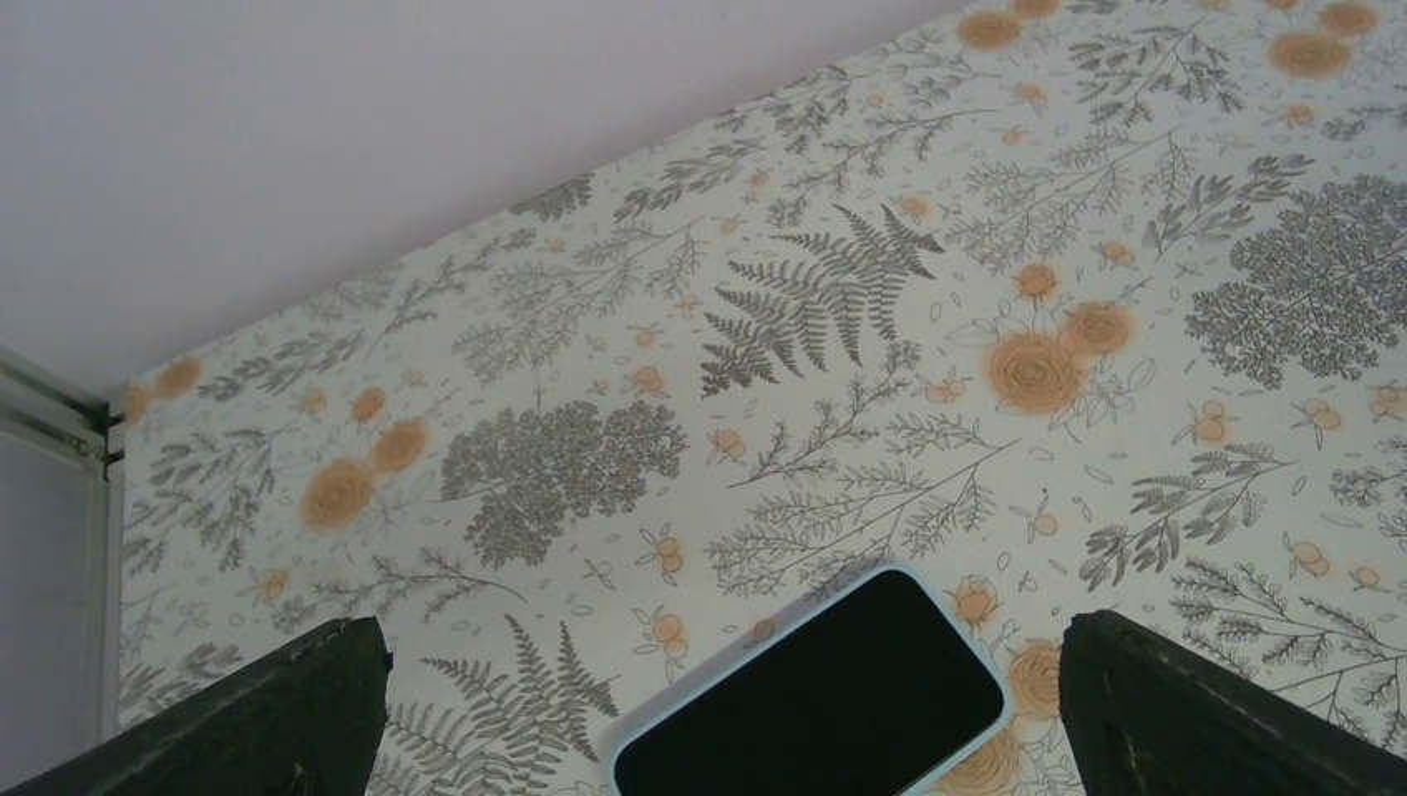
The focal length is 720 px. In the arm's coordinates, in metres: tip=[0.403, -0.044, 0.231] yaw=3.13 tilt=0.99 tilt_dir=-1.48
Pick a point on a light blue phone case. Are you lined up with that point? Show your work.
Light blue phone case: pixel (891, 567)
Going straight down, the gripper lands at: (808, 768)
Error right in the picture ≈ 0.041 m
Error up in the picture ≈ 0.078 m
Picture right, in the arm's axes = (cos(yaw), sin(yaw)) = (cos(3.13), sin(3.13)) = (-1.000, 0.012)
Picture up, in the arm's axes = (-sin(yaw), cos(yaw)) = (-0.012, -1.000)
Move = error right · picture right + error up · picture up = 0.041 · (-1.000, 0.012) + 0.078 · (-0.012, -1.000) = (-0.042, -0.078) m
Target = tip + move = (0.403, -0.044) + (-0.042, -0.078) = (0.361, -0.122) m
Length of the move = √((-0.042)² + (-0.078)²) = 0.089 m
Lined up (within 0.02 m)? 0.089 ≥ 0.02, so no
